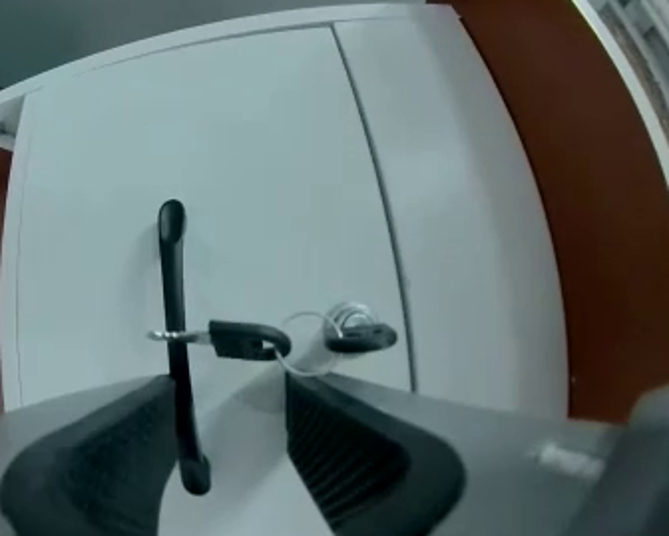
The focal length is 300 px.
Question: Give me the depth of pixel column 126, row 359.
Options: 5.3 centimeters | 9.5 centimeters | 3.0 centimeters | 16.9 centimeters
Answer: 9.5 centimeters

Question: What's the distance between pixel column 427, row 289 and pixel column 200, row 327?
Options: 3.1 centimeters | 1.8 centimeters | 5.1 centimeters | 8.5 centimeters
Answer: 8.5 centimeters

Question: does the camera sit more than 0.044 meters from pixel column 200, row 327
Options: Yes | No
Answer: Yes

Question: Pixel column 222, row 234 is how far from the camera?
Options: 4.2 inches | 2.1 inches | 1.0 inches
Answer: 4.2 inches

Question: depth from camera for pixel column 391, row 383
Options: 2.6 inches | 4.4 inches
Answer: 4.4 inches

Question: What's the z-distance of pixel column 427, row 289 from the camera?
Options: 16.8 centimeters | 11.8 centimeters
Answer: 11.8 centimeters

